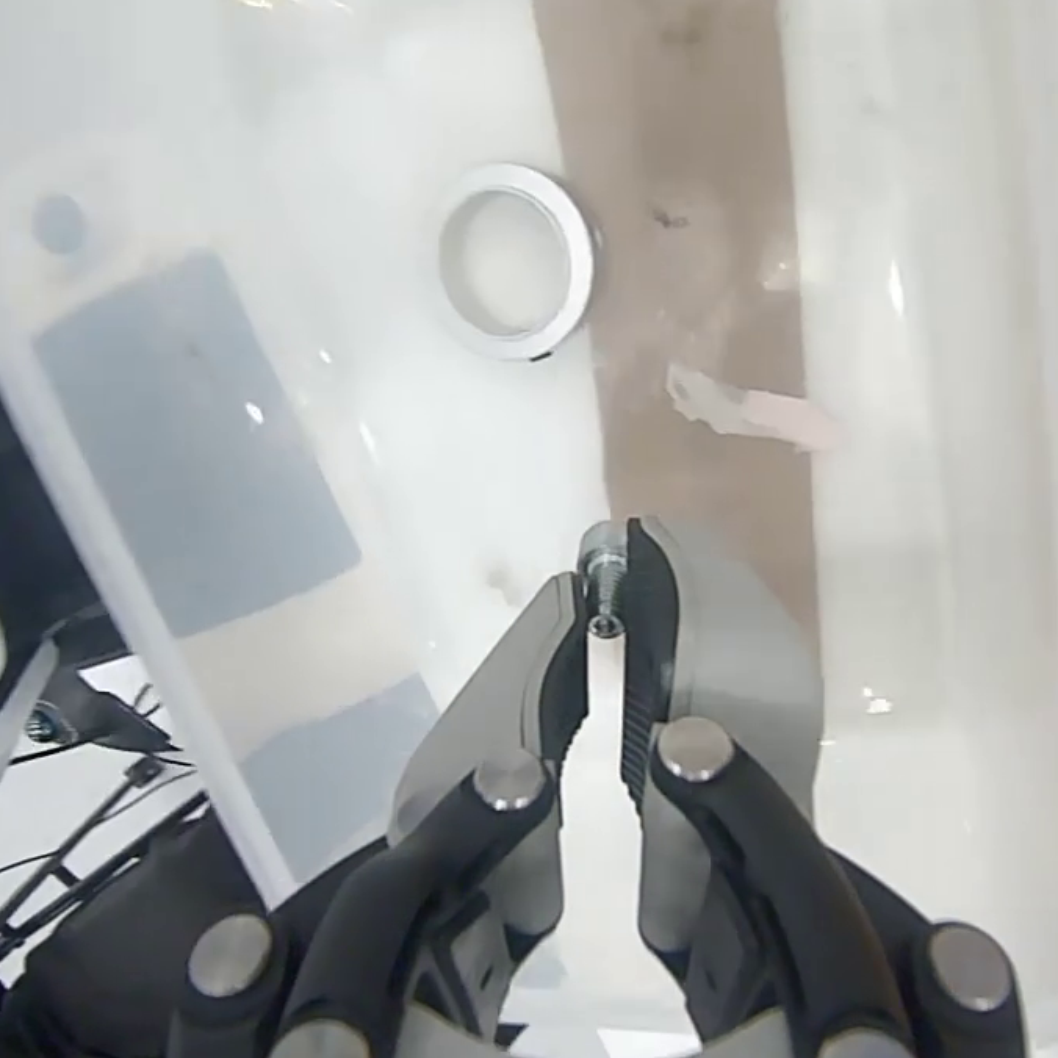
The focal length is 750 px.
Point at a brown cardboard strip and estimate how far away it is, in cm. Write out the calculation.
Position in the image: (672, 91)
Edge pixels: (590, 317), (801, 299)
Span in pixels = sqrt((801 - 590)**2 + (317 - 299)**2) = 212 px
Real span ~ 5.6 cm
Depth = focal length * real span / span in pixels = 750 * 5.6 / 212 = 19.8 cm
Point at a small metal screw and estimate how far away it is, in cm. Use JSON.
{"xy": [606, 561], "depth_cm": 12.7}
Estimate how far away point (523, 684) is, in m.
0.103
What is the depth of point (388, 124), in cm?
20.3
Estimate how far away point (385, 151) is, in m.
0.206
